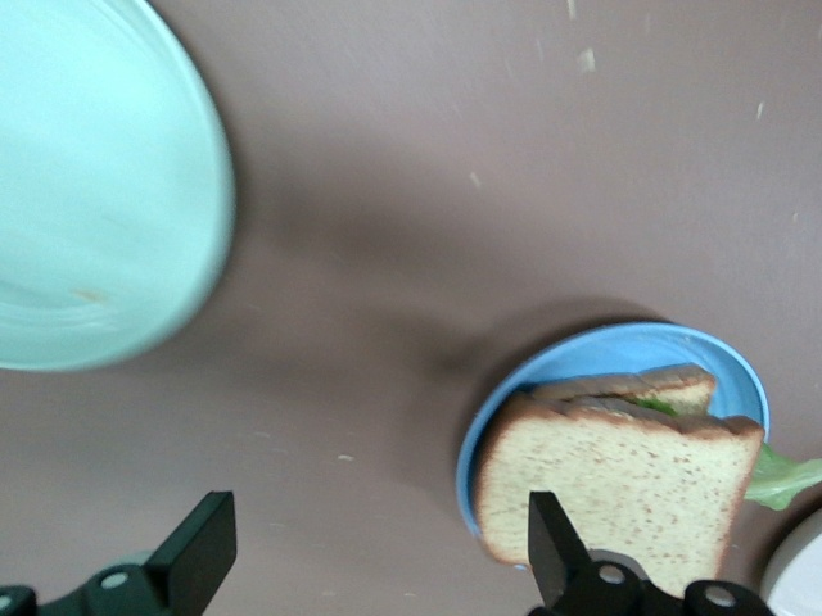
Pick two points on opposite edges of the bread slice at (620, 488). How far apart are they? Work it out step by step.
Real size ~ 15.3 cm
Opposite edges: (478, 461), (736, 511)
Size in pixels = sqrt((736 - 478)**2 + (511 - 461)**2) = 263 px
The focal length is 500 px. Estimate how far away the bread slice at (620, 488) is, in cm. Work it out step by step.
Depth = focal length * real size / size in pixels = 500 * 15.3 / 263 = 29.1 cm
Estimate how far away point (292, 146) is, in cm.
22.4
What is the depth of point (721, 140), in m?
0.243
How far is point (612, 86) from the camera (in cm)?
22.7
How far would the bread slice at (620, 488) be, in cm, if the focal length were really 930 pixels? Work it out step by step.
Depth = focal length * real size / size in pixels = 930 * 15.3 / 263 = 54.1 cm
